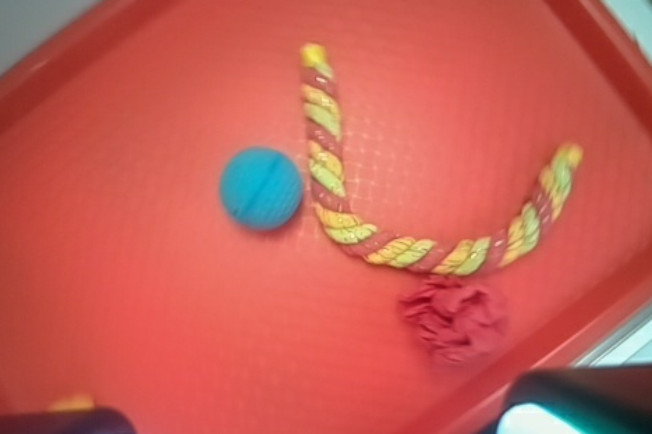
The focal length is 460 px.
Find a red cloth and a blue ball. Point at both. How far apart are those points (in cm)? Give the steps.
Red cloth: pixel (460, 322), depth ≈ 20.7 cm
Blue ball: pixel (262, 184), depth ≈ 20.9 cm
Offset in the image plane ≈ 10.9 cm
Depth offset = 20.9 − 20.7 = 0.2 cm
Distance = √(offset in the image plane² + depth offset²) = √(10.9² + 0.2²) = 10.9 cm
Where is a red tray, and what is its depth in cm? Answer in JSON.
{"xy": [80, 266], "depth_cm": 24.1}
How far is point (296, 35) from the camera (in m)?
0.25
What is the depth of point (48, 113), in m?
0.24
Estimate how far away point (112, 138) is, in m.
0.24
